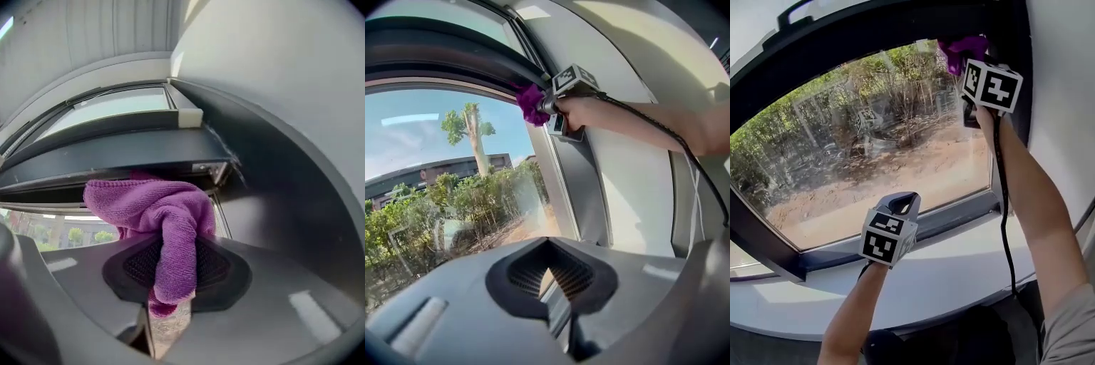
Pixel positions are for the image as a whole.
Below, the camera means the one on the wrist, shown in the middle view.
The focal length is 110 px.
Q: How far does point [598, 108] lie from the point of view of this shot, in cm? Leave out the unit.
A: 16.8
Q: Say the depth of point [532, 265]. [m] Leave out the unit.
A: 0.078
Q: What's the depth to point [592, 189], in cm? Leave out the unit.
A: 35.3
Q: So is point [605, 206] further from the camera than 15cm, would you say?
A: Yes.
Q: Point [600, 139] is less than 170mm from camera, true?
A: No.
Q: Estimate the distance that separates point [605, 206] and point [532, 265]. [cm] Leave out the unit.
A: 34.8
